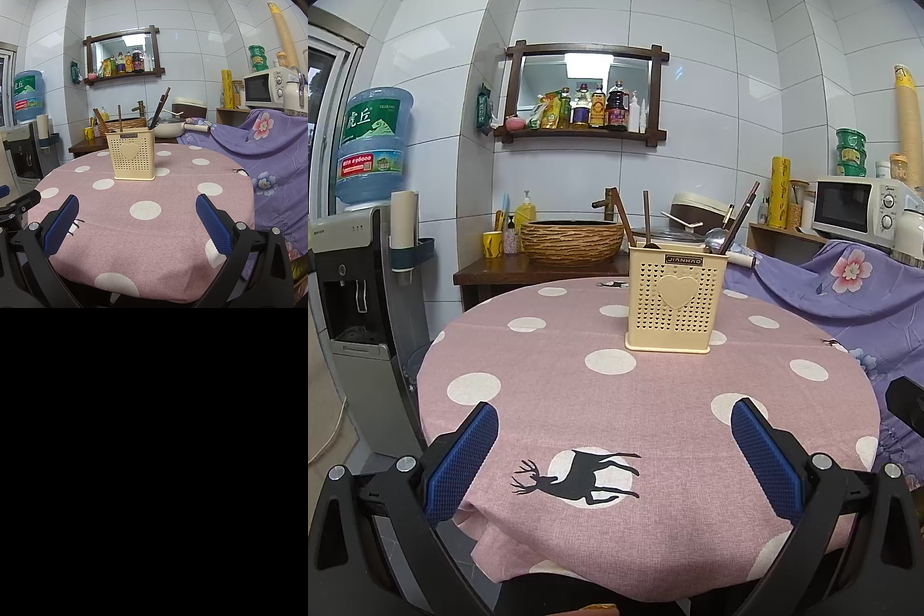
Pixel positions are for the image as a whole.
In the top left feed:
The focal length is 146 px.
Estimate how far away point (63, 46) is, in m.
0.839
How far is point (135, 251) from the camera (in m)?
0.201
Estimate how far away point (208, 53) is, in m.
1.083
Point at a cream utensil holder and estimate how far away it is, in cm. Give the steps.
Location: (133, 155)
Edges: (110, 156), (154, 153)
Span in the image = √((154 - 110)² + (156 - 153)²) = 44 px
Actual span ≈ 13.6 cm
Distance = focal length · actual span / span in the image = 146 · 13.6 / 44 = 45.1 cm
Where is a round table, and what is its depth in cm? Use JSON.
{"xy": [184, 227], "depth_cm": 23.9}
